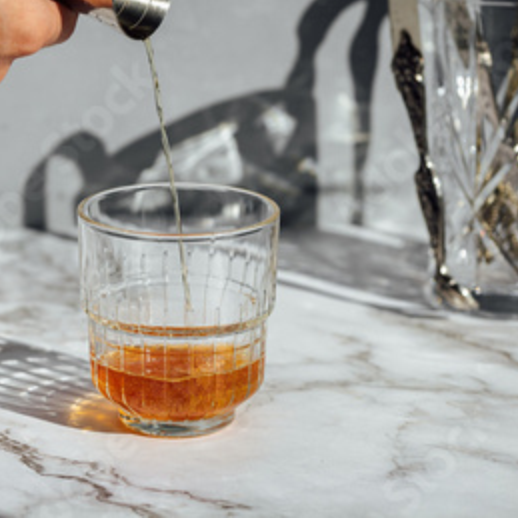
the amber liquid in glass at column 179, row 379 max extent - 7.0 cm
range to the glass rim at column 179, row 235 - 79.8 cm
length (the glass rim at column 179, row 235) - 8.6 cm
